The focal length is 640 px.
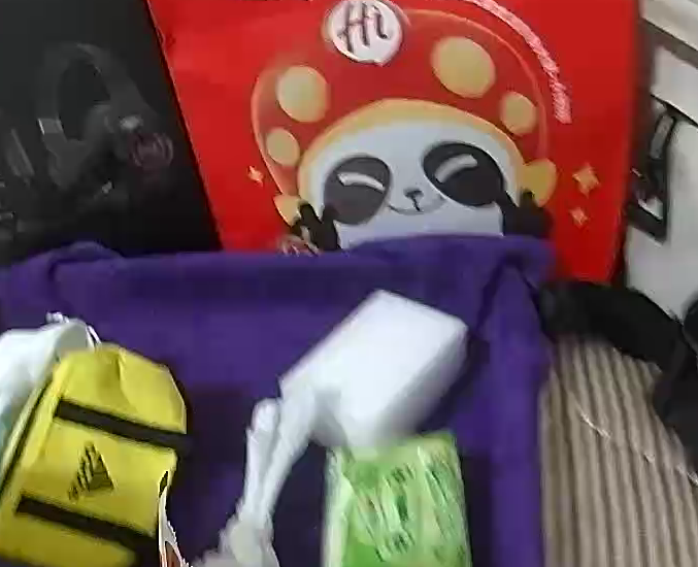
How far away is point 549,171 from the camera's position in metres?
0.309

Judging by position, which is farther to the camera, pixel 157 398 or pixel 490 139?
pixel 490 139

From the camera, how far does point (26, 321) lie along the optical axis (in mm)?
369

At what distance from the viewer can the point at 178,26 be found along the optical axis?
0.298 metres

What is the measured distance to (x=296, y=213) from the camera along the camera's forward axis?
0.346 meters

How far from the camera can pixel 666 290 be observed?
0.302 m

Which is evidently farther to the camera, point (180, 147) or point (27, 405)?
point (180, 147)

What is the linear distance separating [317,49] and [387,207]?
0.088m

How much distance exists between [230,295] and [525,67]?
203mm

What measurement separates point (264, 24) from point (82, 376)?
0.190 metres

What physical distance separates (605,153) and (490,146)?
0.059m

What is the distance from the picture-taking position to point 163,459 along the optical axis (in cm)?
25.3

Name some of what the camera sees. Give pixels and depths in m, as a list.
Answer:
- white sponge block (388, 373): 0.272 m
- twisted white cloth (259, 497): 0.233 m
- green tissue pack (398, 528): 0.209 m
- yellow pouch (84, 466): 0.245 m

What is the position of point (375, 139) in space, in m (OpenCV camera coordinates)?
(0.016, -0.072, 0.314)

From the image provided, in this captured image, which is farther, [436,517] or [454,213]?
[454,213]

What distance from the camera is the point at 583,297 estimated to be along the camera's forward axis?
334mm

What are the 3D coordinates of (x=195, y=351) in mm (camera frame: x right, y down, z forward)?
(-84, 37, 339)

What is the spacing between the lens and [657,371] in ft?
1.028
